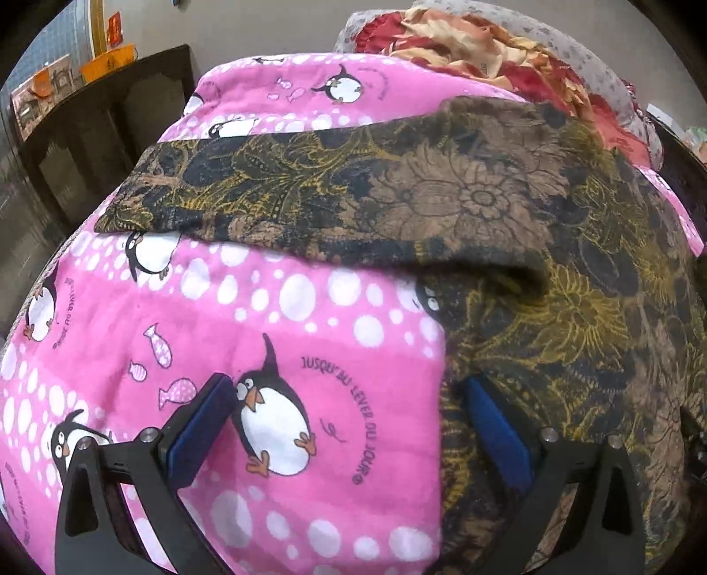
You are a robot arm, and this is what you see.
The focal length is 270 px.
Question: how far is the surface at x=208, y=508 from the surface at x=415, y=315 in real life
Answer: around 12.4 centimetres

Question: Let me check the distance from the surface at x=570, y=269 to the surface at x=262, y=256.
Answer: around 19.3 centimetres

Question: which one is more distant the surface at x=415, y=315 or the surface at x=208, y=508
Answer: the surface at x=415, y=315

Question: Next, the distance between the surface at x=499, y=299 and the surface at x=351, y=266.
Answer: around 7.7 centimetres

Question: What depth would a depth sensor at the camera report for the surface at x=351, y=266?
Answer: around 13.6 centimetres

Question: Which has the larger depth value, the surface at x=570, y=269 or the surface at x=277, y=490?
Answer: the surface at x=570, y=269

